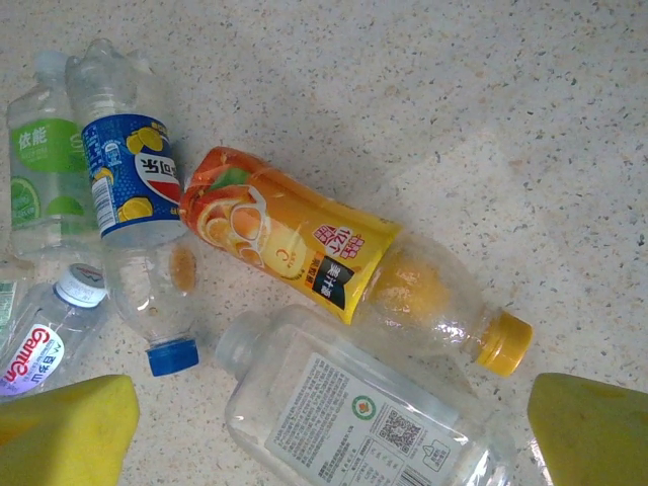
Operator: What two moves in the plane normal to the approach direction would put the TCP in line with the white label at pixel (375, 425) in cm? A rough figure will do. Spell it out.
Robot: Two centimetres to the right, then nine centimetres down.
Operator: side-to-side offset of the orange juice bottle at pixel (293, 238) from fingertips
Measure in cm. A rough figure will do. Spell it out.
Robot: Two centimetres to the left.
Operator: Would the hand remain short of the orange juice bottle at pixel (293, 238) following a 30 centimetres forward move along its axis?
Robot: No.
